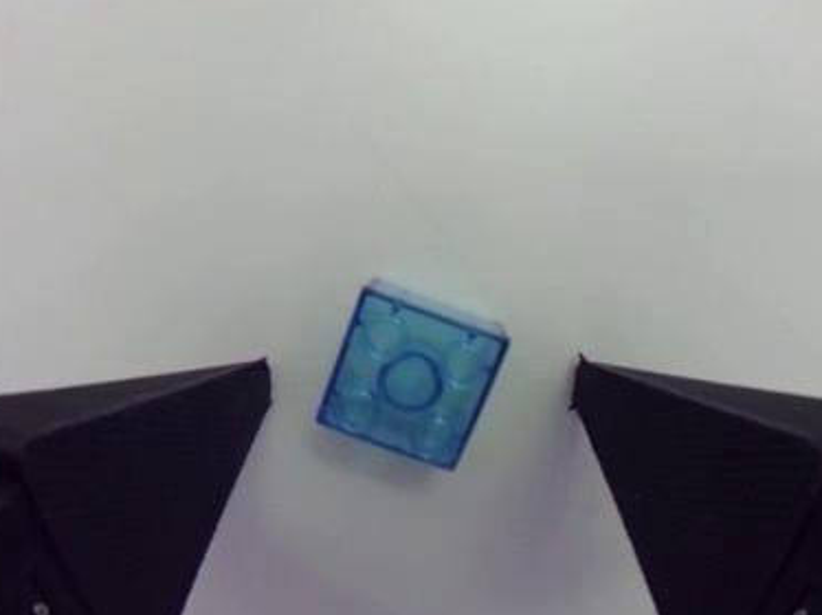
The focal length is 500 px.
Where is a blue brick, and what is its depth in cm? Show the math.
Position in the image: (420, 359)
Opposite edges: (341, 349), (481, 401)
Size in the image = sqrt((481 - 341)**2 + (401 - 349)**2) = 149 px
Actual size ~ 3.1 cm
Distance from the camera = focal length * actual size / size in the image = 500 * 3.1 / 149 = 10.4 cm
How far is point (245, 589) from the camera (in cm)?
11.9
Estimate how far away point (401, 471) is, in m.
0.117
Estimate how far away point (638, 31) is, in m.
0.112
